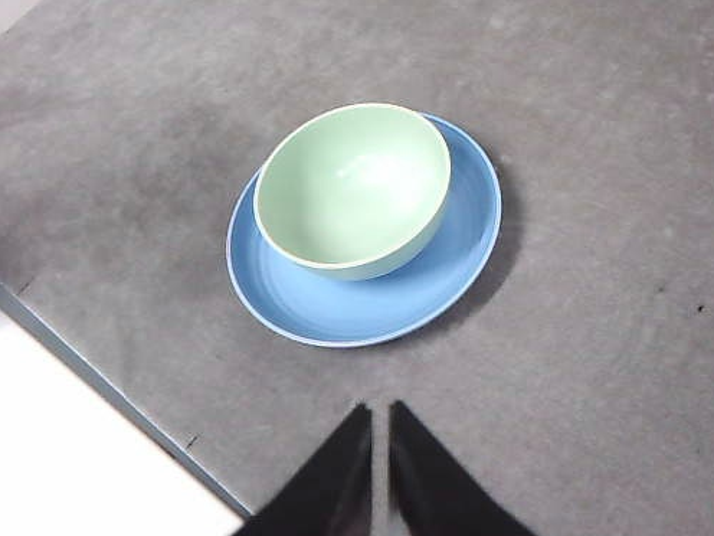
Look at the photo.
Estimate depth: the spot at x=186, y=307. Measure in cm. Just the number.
49
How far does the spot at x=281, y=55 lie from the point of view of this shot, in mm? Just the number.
599
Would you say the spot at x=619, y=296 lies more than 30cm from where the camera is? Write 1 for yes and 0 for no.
1
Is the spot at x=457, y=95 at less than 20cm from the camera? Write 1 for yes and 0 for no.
0
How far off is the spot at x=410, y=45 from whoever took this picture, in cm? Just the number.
56
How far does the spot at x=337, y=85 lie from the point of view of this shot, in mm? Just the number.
560
